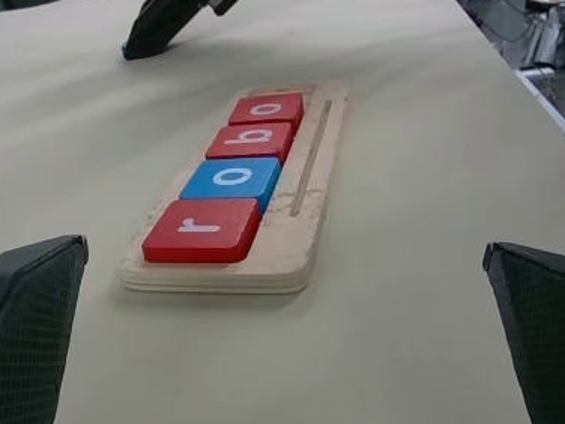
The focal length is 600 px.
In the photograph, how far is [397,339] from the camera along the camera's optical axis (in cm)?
15.1

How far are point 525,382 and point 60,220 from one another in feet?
0.62

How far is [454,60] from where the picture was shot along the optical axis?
33.6 cm

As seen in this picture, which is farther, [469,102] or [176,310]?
[469,102]

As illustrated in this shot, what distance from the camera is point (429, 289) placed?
0.549 ft

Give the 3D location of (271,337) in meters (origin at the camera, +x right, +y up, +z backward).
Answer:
(-0.003, -0.034, -0.158)

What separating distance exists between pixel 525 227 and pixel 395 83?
0.15 m

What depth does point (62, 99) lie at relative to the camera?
1.201ft

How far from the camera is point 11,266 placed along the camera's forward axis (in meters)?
0.08

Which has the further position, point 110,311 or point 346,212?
point 346,212

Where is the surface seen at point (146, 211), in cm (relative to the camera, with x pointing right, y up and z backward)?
(-5.4, 0.0, -23.1)

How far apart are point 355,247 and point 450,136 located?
89 millimetres

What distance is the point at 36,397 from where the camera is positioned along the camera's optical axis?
7.7 centimetres

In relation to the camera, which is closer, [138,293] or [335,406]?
[335,406]

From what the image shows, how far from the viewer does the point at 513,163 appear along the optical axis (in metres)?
0.23

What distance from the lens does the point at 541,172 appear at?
0.22 metres

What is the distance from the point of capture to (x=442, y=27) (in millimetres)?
392

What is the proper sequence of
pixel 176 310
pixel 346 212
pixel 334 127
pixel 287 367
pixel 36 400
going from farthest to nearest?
pixel 334 127 → pixel 346 212 → pixel 176 310 → pixel 287 367 → pixel 36 400

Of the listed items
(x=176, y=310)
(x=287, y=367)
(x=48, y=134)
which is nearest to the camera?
(x=287, y=367)

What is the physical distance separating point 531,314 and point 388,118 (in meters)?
0.20

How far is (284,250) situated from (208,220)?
0.03 m

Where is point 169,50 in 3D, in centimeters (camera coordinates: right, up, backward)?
(-8.4, 12.0, -43.6)

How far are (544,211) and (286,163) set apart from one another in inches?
3.69
